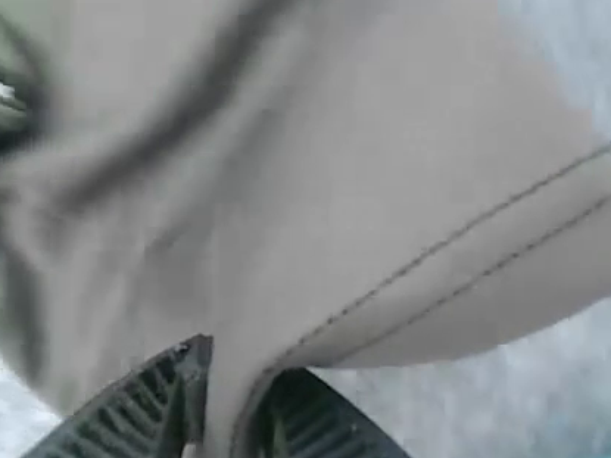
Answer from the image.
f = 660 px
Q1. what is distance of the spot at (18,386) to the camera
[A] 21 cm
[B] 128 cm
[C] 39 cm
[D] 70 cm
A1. A

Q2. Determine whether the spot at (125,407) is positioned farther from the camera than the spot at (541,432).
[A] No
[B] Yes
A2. A

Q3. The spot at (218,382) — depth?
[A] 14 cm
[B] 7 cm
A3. A

